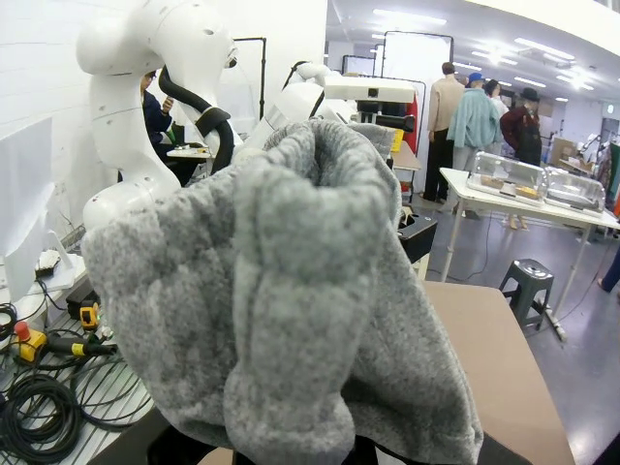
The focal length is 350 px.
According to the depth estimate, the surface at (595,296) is 7.5 ft from the camera.
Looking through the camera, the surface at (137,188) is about 2.1 ft away.
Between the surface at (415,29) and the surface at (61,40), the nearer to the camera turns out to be the surface at (61,40).
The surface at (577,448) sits 3.6 ft from the camera.
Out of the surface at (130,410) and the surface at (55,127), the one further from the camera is the surface at (55,127).
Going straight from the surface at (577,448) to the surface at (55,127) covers 13.2 ft.
